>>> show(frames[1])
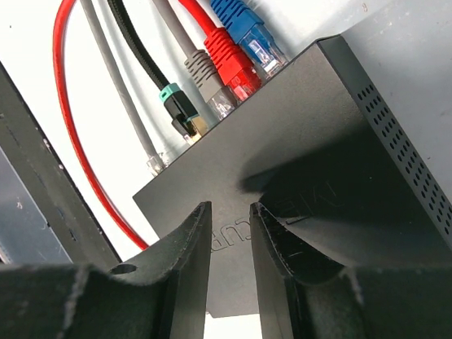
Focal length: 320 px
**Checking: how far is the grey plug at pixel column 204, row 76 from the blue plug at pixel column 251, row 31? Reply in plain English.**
Going straight from the grey plug at pixel column 204, row 76 to the blue plug at pixel column 251, row 31 covers 30 mm.

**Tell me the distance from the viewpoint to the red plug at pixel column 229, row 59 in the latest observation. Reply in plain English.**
Along the camera's viewing axis, the red plug at pixel column 229, row 59 in the latest observation is 140 mm out.

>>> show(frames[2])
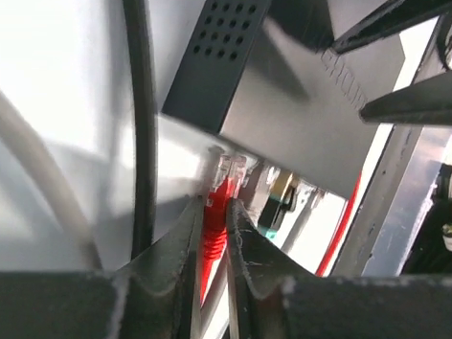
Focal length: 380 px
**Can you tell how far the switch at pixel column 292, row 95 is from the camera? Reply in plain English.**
The estimated depth of the switch at pixel column 292, row 95 from the camera is 141 mm.

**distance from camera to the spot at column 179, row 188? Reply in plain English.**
The camera is separated from the spot at column 179, row 188 by 145 mm.

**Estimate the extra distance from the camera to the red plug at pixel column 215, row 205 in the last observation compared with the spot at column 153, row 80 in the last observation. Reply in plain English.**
The camera's distance to the red plug at pixel column 215, row 205 in the last observation is greater than its distance to the spot at column 153, row 80 in the last observation by 38 mm.

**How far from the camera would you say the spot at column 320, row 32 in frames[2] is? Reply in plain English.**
The distance between the camera and the spot at column 320, row 32 in frames[2] comes out to 142 mm.

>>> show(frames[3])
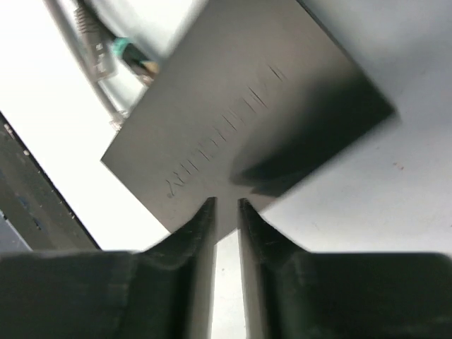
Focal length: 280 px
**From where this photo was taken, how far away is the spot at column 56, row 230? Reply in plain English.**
From the lens, the spot at column 56, row 230 is about 307 mm away.

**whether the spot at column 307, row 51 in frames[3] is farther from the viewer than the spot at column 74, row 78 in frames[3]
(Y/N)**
N

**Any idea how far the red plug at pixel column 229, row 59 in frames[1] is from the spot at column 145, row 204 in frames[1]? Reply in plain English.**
The 3D distance between the red plug at pixel column 229, row 59 in frames[1] and the spot at column 145, row 204 in frames[1] comes to 115 mm.

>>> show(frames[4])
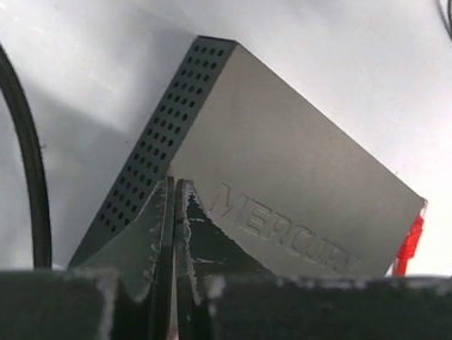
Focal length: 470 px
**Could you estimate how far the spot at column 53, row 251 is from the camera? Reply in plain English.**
Relative to the camera, the spot at column 53, row 251 sits at a depth of 162 mm.

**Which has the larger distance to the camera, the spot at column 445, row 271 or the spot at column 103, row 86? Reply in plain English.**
From the camera's viewpoint, the farther of the spot at column 445, row 271 and the spot at column 103, row 86 is the spot at column 445, row 271.

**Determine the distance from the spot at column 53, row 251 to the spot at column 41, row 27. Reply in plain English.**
Measured in 3D, the distance from the spot at column 53, row 251 to the spot at column 41, row 27 is 77 mm.

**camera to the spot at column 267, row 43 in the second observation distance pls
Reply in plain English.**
The depth of the spot at column 267, row 43 in the second observation is 117 mm.

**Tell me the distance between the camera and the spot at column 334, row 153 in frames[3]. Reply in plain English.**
The camera sees the spot at column 334, row 153 in frames[3] at a depth of 133 mm.

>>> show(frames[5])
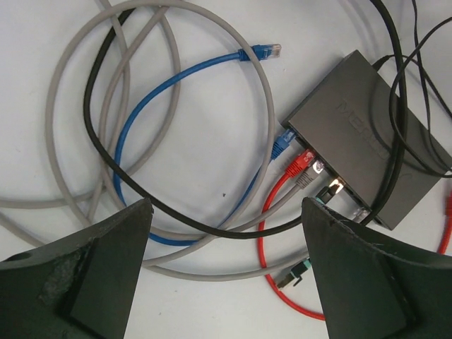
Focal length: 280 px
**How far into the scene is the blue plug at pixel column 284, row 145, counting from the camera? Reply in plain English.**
The blue plug at pixel column 284, row 145 sits 273 mm from the camera.

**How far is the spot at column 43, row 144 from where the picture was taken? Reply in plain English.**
From where the picture was taken, the spot at column 43, row 144 is about 261 mm away.

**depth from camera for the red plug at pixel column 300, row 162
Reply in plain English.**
The depth of the red plug at pixel column 300, row 162 is 277 mm.

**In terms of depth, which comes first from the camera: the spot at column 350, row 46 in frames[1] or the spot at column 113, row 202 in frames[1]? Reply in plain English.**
The nearer to the camera, of the spot at column 350, row 46 in frames[1] and the spot at column 113, row 202 in frames[1], is the spot at column 350, row 46 in frames[1].

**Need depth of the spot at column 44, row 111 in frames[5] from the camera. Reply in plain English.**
The scene depth at the spot at column 44, row 111 in frames[5] is 259 mm.

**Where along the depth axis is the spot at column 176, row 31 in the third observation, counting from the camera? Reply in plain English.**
Looking through the camera, the spot at column 176, row 31 in the third observation is about 164 mm away.

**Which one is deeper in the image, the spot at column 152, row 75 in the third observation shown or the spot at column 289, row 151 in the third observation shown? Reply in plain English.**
Checking the spot at column 289, row 151 in the third observation shown against the spot at column 152, row 75 in the third observation shown, the farther from the camera turns out to be the spot at column 152, row 75 in the third observation shown.

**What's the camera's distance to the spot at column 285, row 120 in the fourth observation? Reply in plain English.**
From the look of it, the spot at column 285, row 120 in the fourth observation is 179 mm from the camera.

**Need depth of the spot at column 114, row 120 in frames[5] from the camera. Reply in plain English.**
The depth of the spot at column 114, row 120 in frames[5] is 267 mm.

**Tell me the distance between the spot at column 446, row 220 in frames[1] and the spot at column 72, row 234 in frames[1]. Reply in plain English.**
The straight-line distance between the spot at column 446, row 220 in frames[1] and the spot at column 72, row 234 in frames[1] is 376 mm.

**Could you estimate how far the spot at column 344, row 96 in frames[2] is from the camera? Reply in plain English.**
In camera coordinates, the spot at column 344, row 96 in frames[2] has a depth of 183 mm.

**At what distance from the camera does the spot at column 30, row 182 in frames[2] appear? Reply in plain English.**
The estimated depth of the spot at column 30, row 182 in frames[2] from the camera is 95 mm.

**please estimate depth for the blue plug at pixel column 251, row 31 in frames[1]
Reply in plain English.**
Looking through the camera, the blue plug at pixel column 251, row 31 in frames[1] is about 135 mm away.

